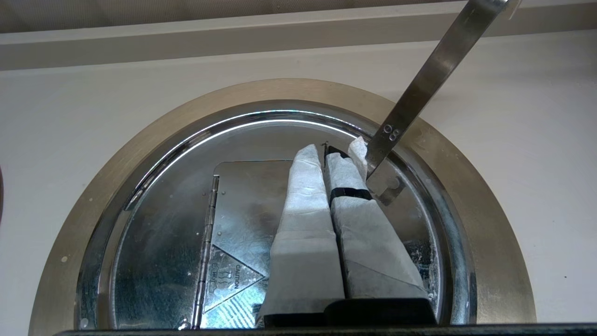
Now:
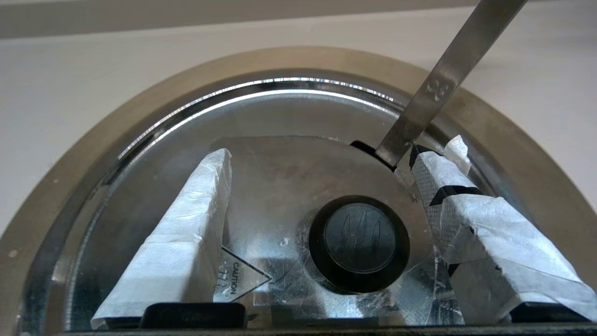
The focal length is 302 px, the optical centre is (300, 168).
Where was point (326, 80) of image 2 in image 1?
[309, 111]
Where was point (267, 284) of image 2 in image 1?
[261, 281]
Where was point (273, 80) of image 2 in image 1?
[266, 111]
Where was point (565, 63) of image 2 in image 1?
[504, 97]
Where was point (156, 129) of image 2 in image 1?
[170, 154]
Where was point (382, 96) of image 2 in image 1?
[355, 126]
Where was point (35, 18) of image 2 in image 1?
[55, 49]
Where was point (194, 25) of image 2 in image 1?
[195, 55]
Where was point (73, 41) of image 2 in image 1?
[88, 67]
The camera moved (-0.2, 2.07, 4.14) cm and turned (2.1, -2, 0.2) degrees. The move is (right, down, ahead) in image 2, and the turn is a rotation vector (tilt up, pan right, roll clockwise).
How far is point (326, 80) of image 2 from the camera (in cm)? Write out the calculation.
Match in image 1: (309, 111)
Lens distortion: small
With the camera's turn undone = (309, 111) rotated by (-2.1, 2, -0.2) degrees = (319, 122)
Parallax in y = 122 - 80 = 42 px
Pixels from centre = 122 - 168 = -46 px
Depth = (focal length * move down - pixels from centre * move ahead) / parallax = (302 * 2.07 - (-46) * 4.14) / 42 = (625.14 - (-190.44)) / 42 = 815.58 / 42 = 19.4 cm
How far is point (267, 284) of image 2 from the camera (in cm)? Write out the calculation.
Match in image 1: (261, 281)
Lens distortion: small
With the camera's turn undone = (261, 281) rotated by (-2.1, 2, -0.2) degrees = (272, 293)
Parallax in y = 293 - 284 = 9 px, too small to triangulate
Depth: about 14.0 cm
